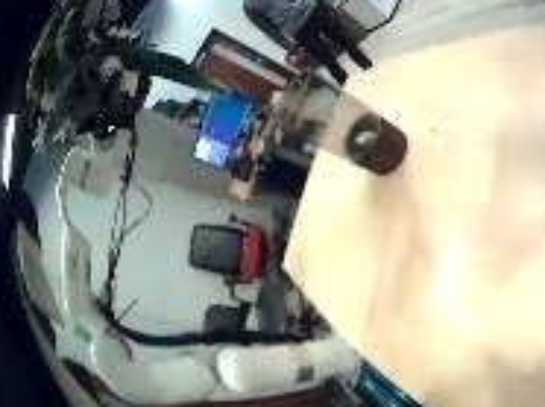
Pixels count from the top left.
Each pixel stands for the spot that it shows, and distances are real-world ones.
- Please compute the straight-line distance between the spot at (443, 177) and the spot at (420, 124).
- Roughly 145mm
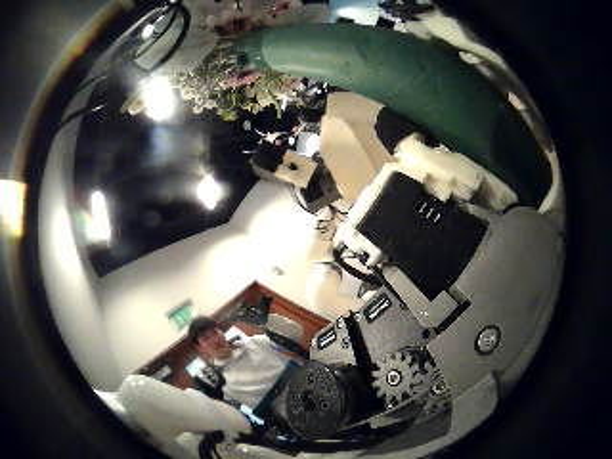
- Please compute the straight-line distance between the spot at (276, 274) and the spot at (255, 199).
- Roughly 1715mm
